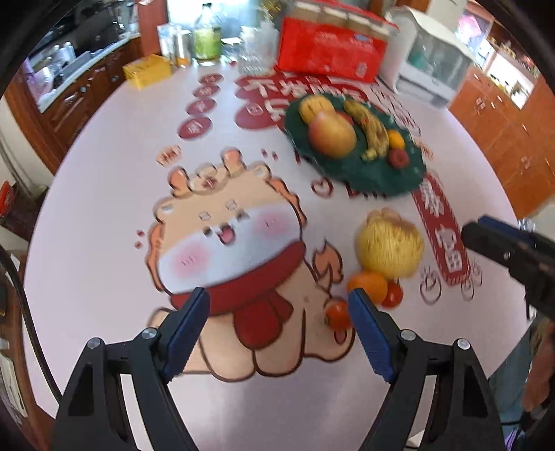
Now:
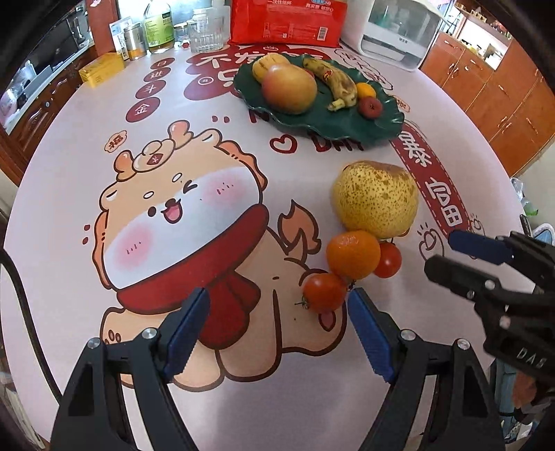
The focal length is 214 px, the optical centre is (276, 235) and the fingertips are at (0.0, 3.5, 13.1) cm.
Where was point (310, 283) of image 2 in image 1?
[332, 307]
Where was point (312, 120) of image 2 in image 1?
[348, 169]
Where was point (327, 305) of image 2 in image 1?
[342, 325]
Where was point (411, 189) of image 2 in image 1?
[418, 245]
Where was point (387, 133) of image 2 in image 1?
[410, 184]
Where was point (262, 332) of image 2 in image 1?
[290, 340]
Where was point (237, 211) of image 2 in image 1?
[281, 243]
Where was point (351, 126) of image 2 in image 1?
[380, 176]
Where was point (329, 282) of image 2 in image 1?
[346, 307]
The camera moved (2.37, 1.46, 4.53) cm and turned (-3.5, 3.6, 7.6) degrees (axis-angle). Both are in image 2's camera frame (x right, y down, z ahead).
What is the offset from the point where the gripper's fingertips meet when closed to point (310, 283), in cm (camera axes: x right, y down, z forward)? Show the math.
Match in image 1: (332, 307)
Lens distortion: too large to triangulate
Depth by eye: about 13.9 cm
Right of the camera = (x - centre x) * depth / focal length = (310 - 276) * 13.9 / 214 = 2.2 cm
Down from the camera = (y - centre y) * depth / focal length = (283 - 235) * 13.9 / 214 = 3.1 cm
Offset = (right, down, depth) - fingertips = (2.2, 3.1, 13.9) - (0.0, 3.5, 13.1) = (2.2, -0.4, 0.8) cm
Would closing now pinch that exact spot? maybe
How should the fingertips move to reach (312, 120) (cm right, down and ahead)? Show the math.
Match in image 1: (348, 169)
Lens distortion: too large to triangulate
Depth by eye: about 21.8 cm
Right of the camera: about 4.2 cm
Down from the camera: about -13.1 cm
Offset = (right, down, depth) - fingertips = (4.2, -13.1, 21.8) - (0.0, 3.5, 13.1) = (4.2, -16.6, 8.7) cm
Would closing now pinch that exact spot? no
